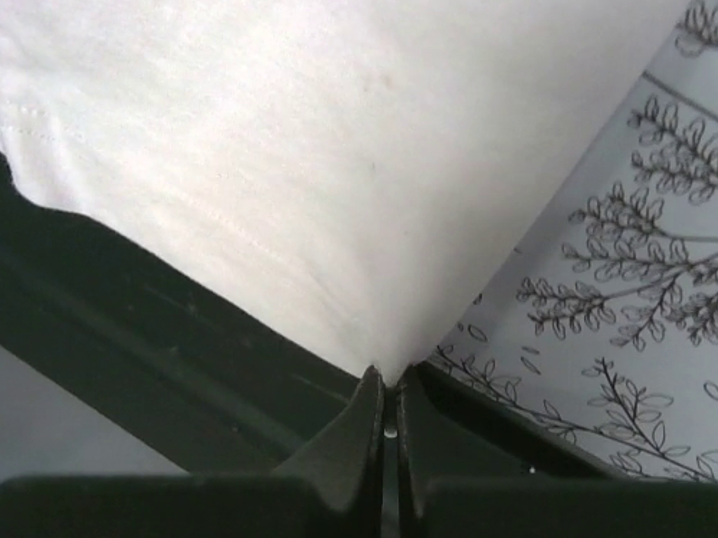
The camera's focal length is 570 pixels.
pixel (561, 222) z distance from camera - 10.5 cm.
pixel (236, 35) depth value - 11.9 cm.
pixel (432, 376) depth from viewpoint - 14.4 cm.
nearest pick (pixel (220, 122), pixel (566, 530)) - Pixel (566, 530).
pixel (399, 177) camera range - 11.5 cm.
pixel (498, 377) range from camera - 13.2 cm.
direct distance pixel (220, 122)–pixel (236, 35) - 2.1 cm.
